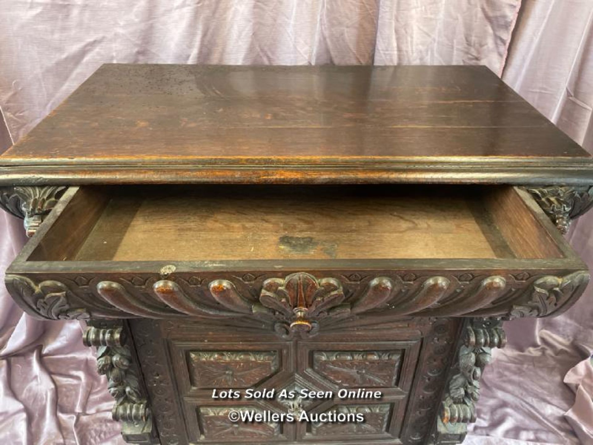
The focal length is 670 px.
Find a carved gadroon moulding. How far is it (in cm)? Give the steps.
Pixel: (296, 299)
Edges: (14, 295), (578, 295)
Apparent size = 578 - 14 = 564 px
Physical size ≈ 74.7 cm
Depth = focal length * physical size / apparent size = 670 * 74.7 / 564 = 88.7 cm
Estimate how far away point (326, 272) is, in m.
0.87
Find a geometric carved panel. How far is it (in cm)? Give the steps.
Pixel: (230, 368)
Edges: (189, 370), (277, 365)
Apparent size = sqrt((277 - 189)^2 + (370 - 365)^2) = 88 px
Physical size ≈ 15.8 cm
Depth = focal length * physical size / apparent size = 670 * 15.8 / 88 = 120.3 cm
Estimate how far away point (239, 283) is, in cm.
87.6
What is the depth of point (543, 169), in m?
1.00
